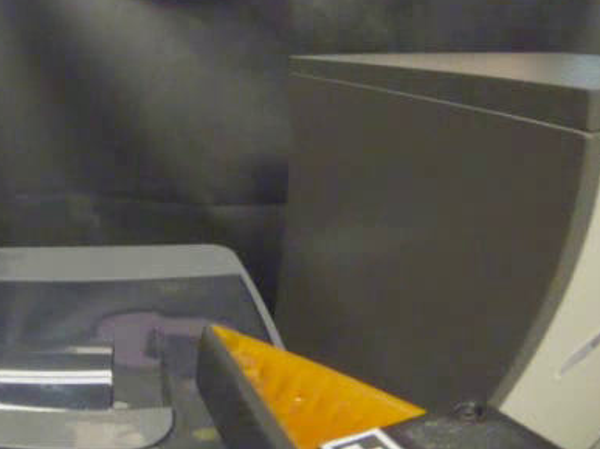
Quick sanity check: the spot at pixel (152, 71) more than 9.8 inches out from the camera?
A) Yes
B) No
A

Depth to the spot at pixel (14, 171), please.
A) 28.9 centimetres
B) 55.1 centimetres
B

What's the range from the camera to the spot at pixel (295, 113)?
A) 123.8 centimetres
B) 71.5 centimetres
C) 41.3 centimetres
C

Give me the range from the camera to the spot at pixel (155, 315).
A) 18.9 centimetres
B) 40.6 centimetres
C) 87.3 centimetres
B

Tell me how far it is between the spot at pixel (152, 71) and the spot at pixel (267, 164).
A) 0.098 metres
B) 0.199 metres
B

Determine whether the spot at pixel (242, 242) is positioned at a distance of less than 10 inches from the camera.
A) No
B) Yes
A

